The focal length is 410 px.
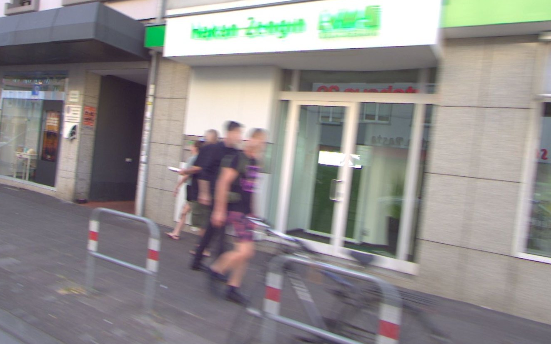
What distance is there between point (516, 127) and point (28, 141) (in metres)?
11.5

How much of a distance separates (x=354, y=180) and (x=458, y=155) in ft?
8.82

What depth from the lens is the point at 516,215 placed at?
5198 mm

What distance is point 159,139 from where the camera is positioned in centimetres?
799

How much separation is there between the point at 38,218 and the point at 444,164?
22.6ft

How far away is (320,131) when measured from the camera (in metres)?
8.34

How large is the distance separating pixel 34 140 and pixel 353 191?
28.7 ft

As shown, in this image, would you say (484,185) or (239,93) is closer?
(484,185)

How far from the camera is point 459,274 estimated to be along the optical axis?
546 centimetres

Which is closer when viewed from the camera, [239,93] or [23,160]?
[239,93]

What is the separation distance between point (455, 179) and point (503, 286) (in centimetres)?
136

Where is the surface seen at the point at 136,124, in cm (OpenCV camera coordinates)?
(-367, -122, 1062)

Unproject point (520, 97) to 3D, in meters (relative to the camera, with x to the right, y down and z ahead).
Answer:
(2.96, -0.87, 5.24)

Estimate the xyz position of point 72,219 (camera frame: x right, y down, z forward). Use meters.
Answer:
(-3.88, 0.86, 7.57)

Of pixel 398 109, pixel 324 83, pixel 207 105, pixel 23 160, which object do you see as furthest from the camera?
pixel 23 160

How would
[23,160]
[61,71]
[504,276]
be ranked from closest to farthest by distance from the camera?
1. [504,276]
2. [61,71]
3. [23,160]

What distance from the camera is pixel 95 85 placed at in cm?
937

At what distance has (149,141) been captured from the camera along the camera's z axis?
808 cm

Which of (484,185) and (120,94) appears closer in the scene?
(484,185)

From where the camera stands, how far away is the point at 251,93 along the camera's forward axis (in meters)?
7.03

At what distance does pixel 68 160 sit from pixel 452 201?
8085 mm

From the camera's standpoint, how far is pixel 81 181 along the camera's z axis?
928 cm

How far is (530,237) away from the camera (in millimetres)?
6134
